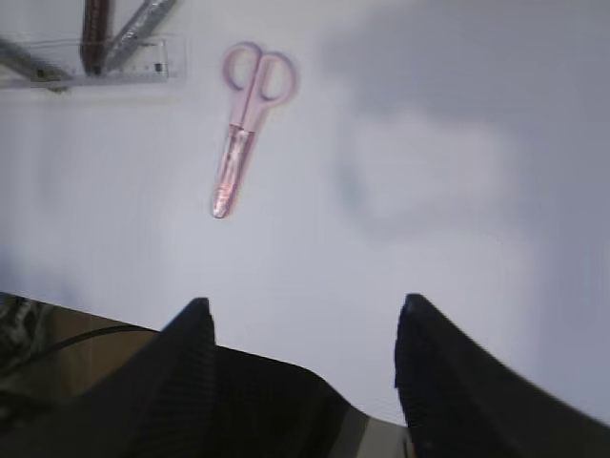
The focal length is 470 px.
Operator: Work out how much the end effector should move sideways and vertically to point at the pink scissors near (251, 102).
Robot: About 31 mm left and 8 mm up.
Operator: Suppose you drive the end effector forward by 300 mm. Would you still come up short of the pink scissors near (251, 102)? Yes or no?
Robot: no
